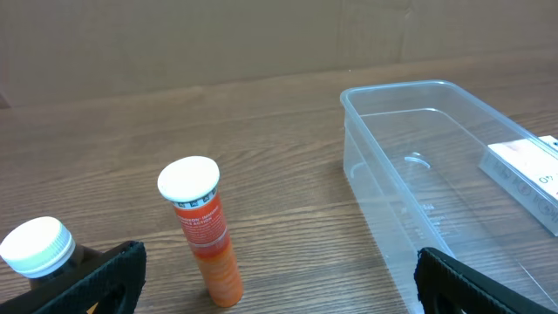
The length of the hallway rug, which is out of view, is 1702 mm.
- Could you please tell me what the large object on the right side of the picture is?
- It is a clear plastic bin.
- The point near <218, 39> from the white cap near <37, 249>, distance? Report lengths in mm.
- 473 mm
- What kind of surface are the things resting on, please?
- A brown wooden surface
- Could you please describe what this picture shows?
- A tall orange-red tube with a white cap, a dark container with a white lid, and a clear plastic bin with a white box in it are on a wooden surface, with dark gripper fingers at the bottom edge.
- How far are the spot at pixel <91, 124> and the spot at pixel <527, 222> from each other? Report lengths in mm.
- 612 mm
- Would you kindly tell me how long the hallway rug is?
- The hallway rug is 1702 mm long.
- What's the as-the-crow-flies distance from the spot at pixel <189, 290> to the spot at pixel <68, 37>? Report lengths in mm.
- 508 mm
